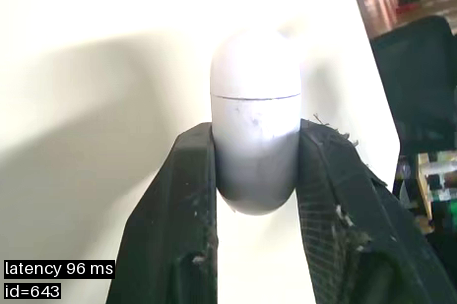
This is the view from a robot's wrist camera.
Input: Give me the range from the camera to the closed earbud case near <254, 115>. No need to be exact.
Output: about 0.08 m
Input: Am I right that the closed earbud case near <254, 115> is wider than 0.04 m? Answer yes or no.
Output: no
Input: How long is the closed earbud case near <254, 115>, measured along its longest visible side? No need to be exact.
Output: about 0.04 m
